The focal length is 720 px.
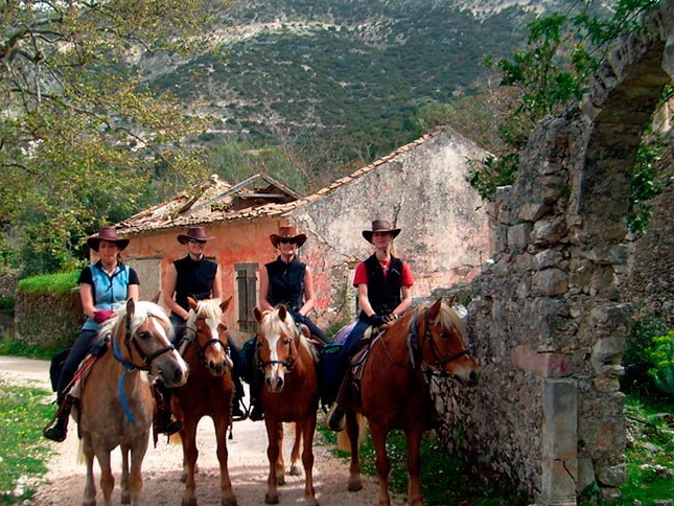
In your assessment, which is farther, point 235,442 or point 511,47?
point 511,47

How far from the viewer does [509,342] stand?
258 inches

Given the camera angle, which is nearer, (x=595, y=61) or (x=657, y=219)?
(x=595, y=61)

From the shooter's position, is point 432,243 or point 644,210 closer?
point 644,210

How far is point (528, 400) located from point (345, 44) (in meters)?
50.5

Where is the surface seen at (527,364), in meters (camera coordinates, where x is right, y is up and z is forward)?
(1.58, -0.93, 6.08)

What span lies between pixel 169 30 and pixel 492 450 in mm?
10851

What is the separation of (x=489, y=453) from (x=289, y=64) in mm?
45508

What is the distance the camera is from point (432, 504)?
6744 mm

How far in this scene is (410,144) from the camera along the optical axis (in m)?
18.1

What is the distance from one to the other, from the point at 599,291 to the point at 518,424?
1.39 metres

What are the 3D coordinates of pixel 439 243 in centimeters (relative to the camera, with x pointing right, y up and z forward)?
(253, 24, 1802)

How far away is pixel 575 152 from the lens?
18.9ft

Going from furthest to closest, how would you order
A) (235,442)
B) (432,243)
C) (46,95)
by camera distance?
(432,243) > (46,95) > (235,442)

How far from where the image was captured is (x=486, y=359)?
7.17 metres

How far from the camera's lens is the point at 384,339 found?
663cm

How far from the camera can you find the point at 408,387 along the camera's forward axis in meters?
6.34

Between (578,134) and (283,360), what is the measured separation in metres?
3.02

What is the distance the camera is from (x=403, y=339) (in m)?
6.36

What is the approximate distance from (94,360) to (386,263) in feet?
9.58

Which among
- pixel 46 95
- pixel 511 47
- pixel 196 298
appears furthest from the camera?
pixel 511 47

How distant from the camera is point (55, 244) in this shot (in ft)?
43.1

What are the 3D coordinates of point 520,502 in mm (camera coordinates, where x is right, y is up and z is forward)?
(1537, -2085, 6092)
